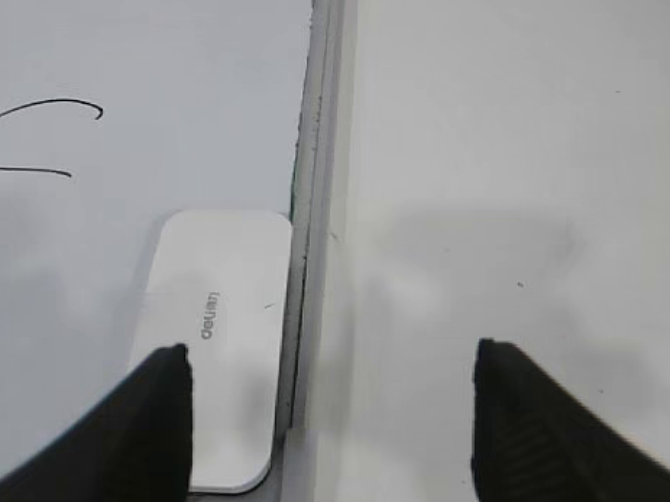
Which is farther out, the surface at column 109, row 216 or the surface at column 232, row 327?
The surface at column 109, row 216
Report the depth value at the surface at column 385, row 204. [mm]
About 389mm
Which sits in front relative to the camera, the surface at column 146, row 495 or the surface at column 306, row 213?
The surface at column 146, row 495
